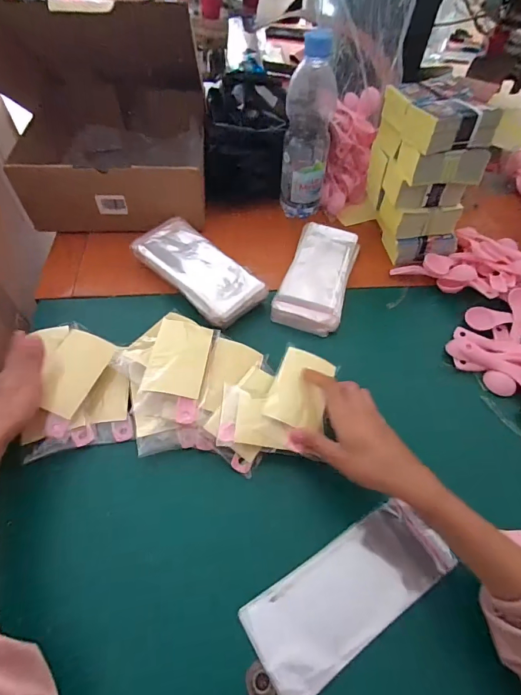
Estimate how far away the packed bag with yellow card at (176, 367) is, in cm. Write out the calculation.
Endpoints: (190, 320), (168, 396)
Actual size ≈ 8.6 cm
Apparent size = √((190 - 168)² + (396 - 320)²) = 79 px
Focal length ≈ 380 px
Distance = focal length × actual size / apparent size = 380 × 8.6 / 79 = 41.4 cm
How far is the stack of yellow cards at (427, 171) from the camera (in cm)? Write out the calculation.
Endpoints: (449, 77), (406, 265)
Actual size ≈ 27.6 cm
Apparent size = √((449 - 406)² + (265 - 77)²) = 193 px
Distance = focal length × actual size / apparent size = 380 × 27.6 / 193 = 54.3 cm
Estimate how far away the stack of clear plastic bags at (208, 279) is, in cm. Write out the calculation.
Endpoints: (152, 229), (246, 313)
Actual size ≈ 17.1 cm
Apparent size = √((246 - 152)² + (313 - 229)²) = 126 px
Distance = focal length × actual size / apparent size = 380 × 17.1 / 126 = 51.6 cm
